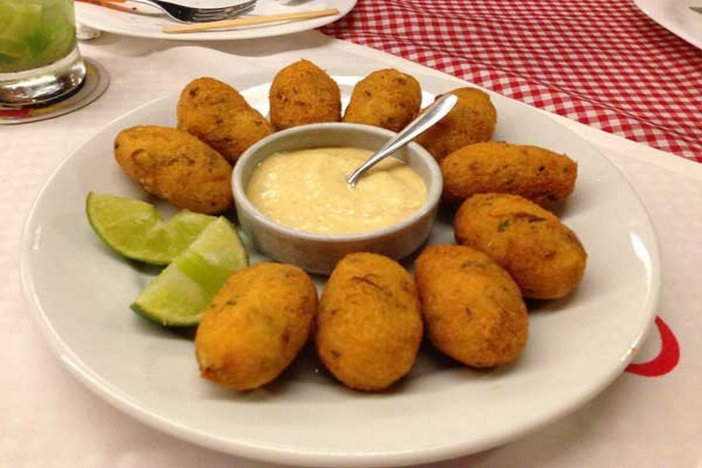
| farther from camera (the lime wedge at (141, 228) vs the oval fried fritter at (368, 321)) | the lime wedge |
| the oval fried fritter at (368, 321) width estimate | 4 cm |
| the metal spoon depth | 52 cm |
